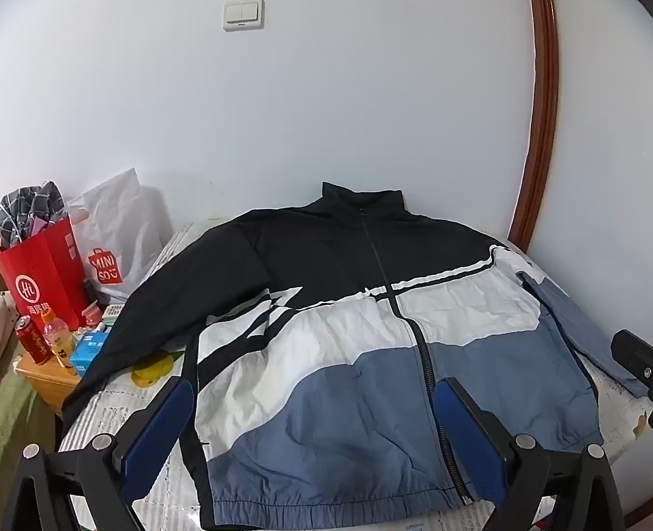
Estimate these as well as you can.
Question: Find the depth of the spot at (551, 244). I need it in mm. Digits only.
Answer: 665

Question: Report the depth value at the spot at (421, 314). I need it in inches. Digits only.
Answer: 16.9

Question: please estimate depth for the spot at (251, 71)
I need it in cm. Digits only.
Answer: 53.9

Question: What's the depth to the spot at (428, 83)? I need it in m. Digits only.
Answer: 0.579

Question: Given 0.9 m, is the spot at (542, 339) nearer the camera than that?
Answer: Yes.

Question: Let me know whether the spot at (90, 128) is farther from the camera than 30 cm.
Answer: Yes.

